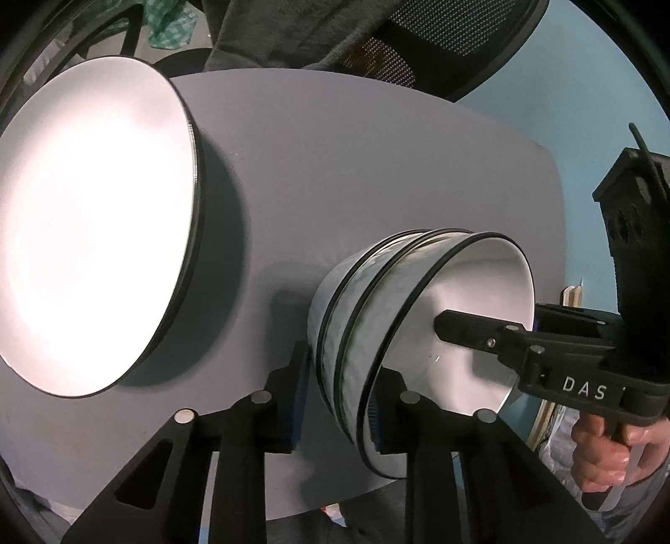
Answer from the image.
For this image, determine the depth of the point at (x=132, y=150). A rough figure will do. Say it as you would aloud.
Ninety-five millimetres.
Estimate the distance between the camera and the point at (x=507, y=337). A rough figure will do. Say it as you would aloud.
Ninety-three millimetres.
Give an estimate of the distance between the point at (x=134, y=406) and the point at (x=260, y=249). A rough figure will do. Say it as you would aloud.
One hundred forty-one millimetres.
